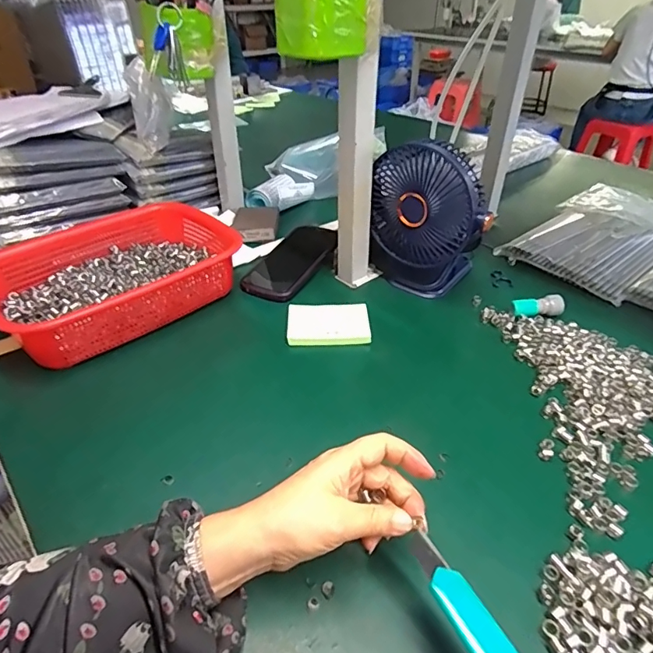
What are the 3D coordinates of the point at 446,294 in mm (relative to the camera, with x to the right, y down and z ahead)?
(160, -42, 632)

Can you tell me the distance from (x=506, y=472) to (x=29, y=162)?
715 mm

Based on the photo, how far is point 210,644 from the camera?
0.27 meters

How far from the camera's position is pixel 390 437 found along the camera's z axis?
12.71 inches

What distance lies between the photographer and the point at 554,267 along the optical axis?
67.1 cm

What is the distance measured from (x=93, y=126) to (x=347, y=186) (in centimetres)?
45.2

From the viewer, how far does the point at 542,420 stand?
1.485 ft

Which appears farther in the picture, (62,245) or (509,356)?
(62,245)

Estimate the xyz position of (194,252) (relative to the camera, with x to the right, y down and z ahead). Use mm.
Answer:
(-186, -105, 664)

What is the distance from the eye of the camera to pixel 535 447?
42.7 centimetres

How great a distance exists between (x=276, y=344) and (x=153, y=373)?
0.14 m

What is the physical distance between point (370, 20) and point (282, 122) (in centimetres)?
139.1

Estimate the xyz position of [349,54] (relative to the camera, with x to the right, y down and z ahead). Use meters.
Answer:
(0.022, -0.265, 0.460)

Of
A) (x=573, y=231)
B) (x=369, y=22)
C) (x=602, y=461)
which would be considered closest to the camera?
(x=602, y=461)

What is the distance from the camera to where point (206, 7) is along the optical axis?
629 mm

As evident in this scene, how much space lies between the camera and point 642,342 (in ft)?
1.81

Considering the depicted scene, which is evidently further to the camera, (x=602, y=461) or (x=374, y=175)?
(x=374, y=175)

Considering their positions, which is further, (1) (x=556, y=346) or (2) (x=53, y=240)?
(2) (x=53, y=240)

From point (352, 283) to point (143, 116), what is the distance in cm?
40.7

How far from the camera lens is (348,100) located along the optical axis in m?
0.51

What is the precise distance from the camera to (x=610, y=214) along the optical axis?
2.537 ft

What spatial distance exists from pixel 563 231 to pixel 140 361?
666mm

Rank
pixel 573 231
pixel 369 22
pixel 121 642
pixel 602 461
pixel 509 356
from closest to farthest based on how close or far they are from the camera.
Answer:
pixel 121 642 < pixel 602 461 < pixel 369 22 < pixel 509 356 < pixel 573 231
